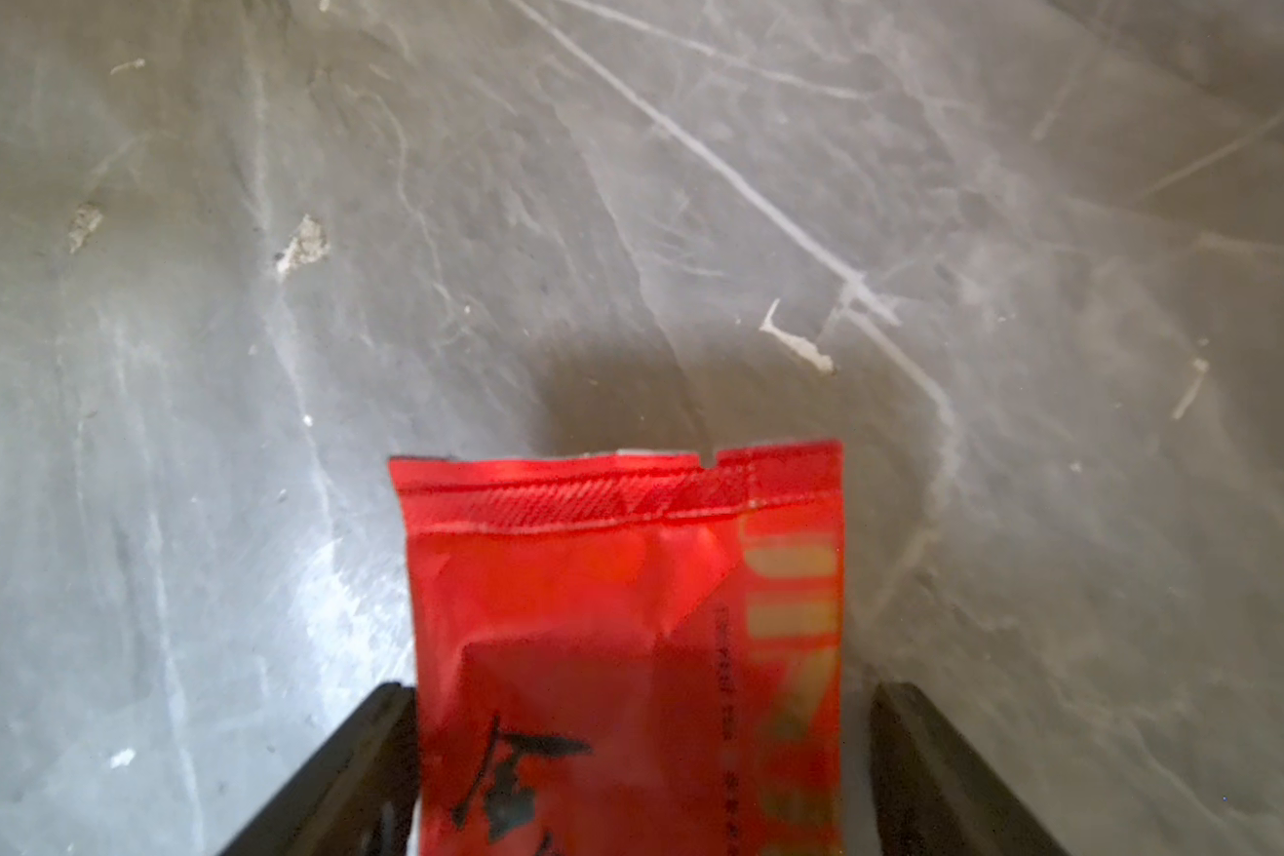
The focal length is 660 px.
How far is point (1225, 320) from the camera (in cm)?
10.0
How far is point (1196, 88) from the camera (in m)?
0.103
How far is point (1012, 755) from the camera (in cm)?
9.9
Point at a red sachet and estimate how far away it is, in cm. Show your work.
Location: (623, 587)
Endpoints: (418, 698), (837, 682)
Size in pixels = sqrt((837 - 418)**2 + (698 - 682)**2) = 419 px
Physical size ~ 5.2 cm
Depth = focal length * physical size / size in pixels = 660 * 5.2 / 419 = 8.2 cm
